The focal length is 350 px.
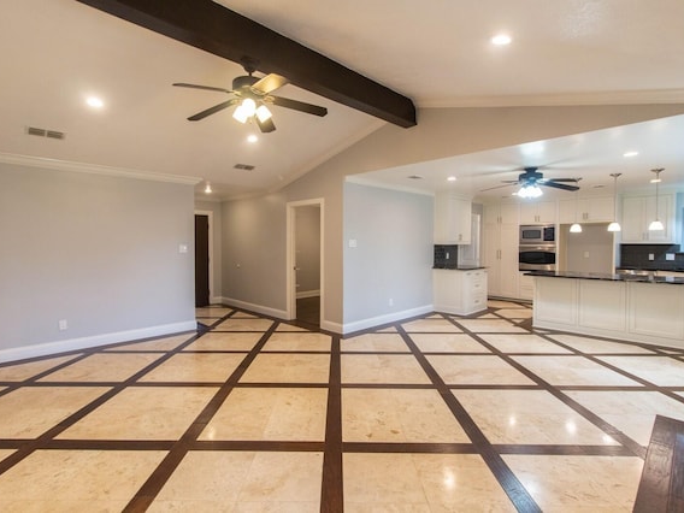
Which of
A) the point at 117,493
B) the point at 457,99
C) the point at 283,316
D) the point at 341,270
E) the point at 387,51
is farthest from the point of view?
the point at 283,316

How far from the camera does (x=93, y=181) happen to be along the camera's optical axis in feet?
15.0

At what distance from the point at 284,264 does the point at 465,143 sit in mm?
3628

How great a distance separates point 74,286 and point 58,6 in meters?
3.47

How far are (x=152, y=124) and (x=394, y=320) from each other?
4623 mm

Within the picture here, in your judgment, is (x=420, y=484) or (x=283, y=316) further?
(x=283, y=316)

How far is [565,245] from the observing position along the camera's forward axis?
7.93 meters

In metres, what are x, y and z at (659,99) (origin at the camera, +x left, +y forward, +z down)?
(-2.54, 2.88, -1.26)

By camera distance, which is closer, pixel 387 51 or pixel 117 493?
pixel 117 493

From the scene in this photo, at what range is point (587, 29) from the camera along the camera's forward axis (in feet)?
6.83

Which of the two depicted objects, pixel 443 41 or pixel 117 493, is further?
pixel 443 41

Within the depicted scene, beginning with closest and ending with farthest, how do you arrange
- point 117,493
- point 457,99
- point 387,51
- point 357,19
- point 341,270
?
point 117,493, point 357,19, point 387,51, point 457,99, point 341,270

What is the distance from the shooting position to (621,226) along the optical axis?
7.04m

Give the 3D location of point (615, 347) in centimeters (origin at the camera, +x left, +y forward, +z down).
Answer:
(-364, 476, 121)

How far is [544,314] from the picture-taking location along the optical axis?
5.70 metres

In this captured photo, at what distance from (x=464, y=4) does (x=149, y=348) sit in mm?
4948

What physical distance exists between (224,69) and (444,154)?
2483 millimetres

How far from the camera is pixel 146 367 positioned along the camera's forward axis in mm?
3861

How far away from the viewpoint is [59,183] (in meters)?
4.32

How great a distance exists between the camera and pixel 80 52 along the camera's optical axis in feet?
8.53

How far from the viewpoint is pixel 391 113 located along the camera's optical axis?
373cm

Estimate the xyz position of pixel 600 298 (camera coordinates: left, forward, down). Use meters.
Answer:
(-3.78, 5.23, 0.61)

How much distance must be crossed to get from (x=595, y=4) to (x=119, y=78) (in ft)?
11.4
